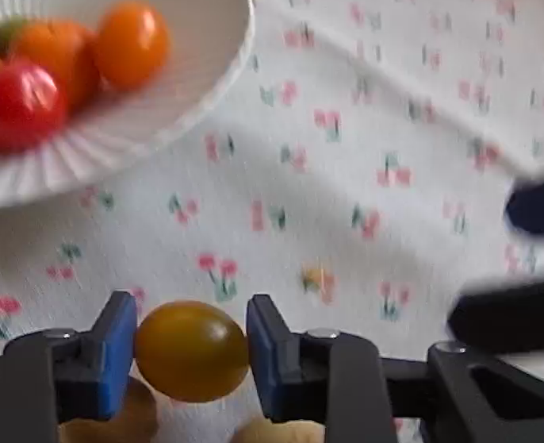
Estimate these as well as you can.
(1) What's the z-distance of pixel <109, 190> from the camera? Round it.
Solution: 22 centimeters from the camera.
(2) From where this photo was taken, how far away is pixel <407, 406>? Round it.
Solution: 10 centimeters, roughly.
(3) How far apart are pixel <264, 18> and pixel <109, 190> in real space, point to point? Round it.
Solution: Around 14 centimeters, point to point.
